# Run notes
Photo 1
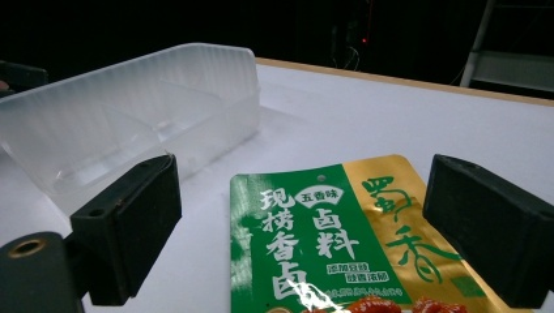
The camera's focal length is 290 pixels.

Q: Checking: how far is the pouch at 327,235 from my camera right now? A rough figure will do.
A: 20 centimetres
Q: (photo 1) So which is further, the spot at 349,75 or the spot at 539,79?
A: the spot at 539,79
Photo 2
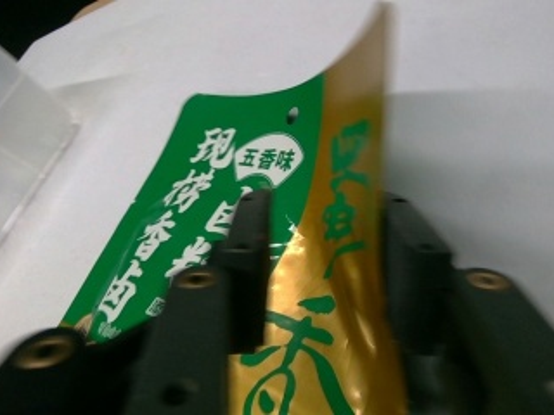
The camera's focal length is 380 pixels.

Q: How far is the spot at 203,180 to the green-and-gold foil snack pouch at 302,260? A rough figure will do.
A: 9 centimetres
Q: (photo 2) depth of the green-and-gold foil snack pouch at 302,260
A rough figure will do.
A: 10 centimetres
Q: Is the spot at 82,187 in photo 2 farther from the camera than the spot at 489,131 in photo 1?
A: no
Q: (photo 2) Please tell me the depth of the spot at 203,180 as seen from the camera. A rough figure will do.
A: 18 centimetres
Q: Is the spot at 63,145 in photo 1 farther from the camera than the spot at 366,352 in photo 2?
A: yes
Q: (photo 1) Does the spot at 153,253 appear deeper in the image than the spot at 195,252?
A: no
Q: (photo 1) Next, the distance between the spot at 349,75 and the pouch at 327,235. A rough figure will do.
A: 39 centimetres
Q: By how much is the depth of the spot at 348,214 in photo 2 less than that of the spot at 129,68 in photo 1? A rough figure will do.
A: 23 centimetres
